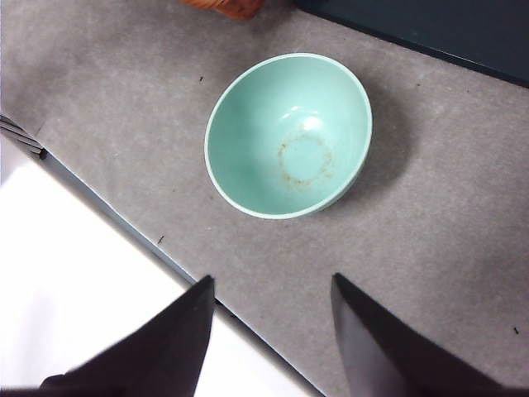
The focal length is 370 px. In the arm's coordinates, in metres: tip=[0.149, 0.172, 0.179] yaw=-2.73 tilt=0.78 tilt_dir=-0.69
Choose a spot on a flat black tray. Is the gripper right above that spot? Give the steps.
Flat black tray: at (445, 25)
Spot straight below the gripper: (362, 304)
Gap right in the picture ≈ 0.078 m
Gap up in the picture ≈ 0.203 m
Picture right, in the arm's axes = (cos(yaw), sin(yaw)) = (cos(-2.73), sin(-2.73)) = (-0.916, -0.400)
Picture up, in the arm's axes = (-sin(yaw), cos(yaw)) = (0.400, -0.916)
Move = gap right * picture right + gap up * picture up = 0.078 * (-0.916, -0.400) + 0.203 * (0.400, -0.916) = (0.010, -0.217) m
New position = tip + move = (0.149, 0.172) + (0.010, -0.217) = (0.159, -0.045) m
Length of the move = sqrt(0.010^2 + (-0.217)^2) = 0.217 m
Lined up (within 0.02 m)? 0.217 >= 0.02, so no
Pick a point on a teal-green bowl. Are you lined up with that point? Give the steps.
Teal-green bowl: at (288, 136)
Spot straight below the gripper: (362, 304)
Gap right in the picture ≈ -0.049 m
Gap up in the picture ≈ 0.133 m
Picture right, in the arm's axes = (cos(yaw), sin(yaw)) = (cos(-2.73), sin(-2.73)) = (-0.916, -0.400)
Picture up, in the arm's axes = (-sin(yaw), cos(yaw)) = (0.400, -0.916)
Move = gap right * picture right + gap up * picture up = -0.049 * (-0.916, -0.400) + 0.133 * (0.400, -0.916) = (0.098, -0.102) m
New position = tip + move = (0.149, 0.172) + (0.098, -0.102) = (0.247, 0.070) m
Length of the move = sqrt(0.098^2 + (-0.102)^2) = 0.141 m
Lined up (within 0.02 m)? 0.141 >= 0.02, so no
